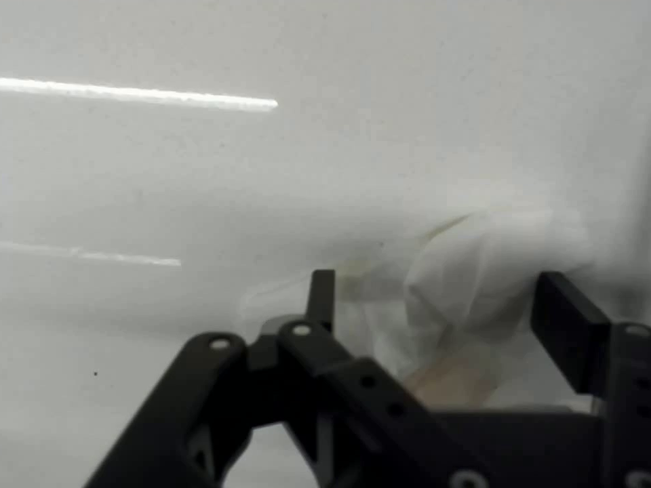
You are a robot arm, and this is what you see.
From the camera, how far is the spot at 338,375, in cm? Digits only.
9.6
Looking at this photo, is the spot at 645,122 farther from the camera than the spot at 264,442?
Nope.
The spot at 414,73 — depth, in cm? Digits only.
15.2
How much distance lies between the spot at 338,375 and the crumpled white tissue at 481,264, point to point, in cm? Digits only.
8.1
